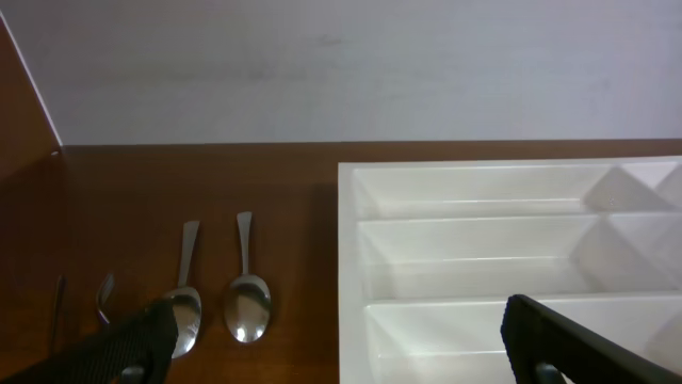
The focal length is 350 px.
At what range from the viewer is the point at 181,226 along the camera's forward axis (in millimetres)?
423

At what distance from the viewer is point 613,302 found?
9.77 inches

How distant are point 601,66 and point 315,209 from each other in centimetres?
51.6

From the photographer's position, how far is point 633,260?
0.30 meters

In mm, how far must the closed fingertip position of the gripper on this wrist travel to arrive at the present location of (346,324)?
152

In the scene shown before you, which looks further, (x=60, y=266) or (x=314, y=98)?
(x=314, y=98)

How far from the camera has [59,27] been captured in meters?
0.55

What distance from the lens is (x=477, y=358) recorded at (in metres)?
0.27

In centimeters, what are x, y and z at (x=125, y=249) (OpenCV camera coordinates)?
(-24.7, 6.4, 38.9)

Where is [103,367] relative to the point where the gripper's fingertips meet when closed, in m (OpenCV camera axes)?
(-0.046, 0.001, -0.027)

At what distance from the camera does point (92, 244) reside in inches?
15.61

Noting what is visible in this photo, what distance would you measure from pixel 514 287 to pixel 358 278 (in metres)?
0.16

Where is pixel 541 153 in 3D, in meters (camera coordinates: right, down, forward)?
(0.331, -0.066, 0.572)

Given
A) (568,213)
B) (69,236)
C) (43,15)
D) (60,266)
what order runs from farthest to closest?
(43,15)
(69,236)
(60,266)
(568,213)

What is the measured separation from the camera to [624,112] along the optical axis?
58.6 cm

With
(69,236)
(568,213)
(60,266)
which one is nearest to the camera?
(568,213)

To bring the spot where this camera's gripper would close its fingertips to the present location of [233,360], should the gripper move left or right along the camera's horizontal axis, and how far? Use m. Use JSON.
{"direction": "left", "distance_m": 0.085}

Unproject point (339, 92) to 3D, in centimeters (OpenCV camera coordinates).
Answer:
(-0.6, -17.1, 58.7)

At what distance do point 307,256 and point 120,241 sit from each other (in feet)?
0.73

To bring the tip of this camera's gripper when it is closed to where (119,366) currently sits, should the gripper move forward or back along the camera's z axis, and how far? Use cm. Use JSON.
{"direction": "back", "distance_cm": 2.3}

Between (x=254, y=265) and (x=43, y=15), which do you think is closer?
(x=254, y=265)

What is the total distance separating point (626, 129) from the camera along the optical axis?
60.0 cm

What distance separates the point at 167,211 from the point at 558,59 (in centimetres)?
63.1

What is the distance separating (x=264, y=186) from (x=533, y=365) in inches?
17.81

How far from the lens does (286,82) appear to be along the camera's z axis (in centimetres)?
58.2

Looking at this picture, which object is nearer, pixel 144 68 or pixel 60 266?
pixel 60 266

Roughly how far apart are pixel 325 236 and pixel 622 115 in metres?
0.56
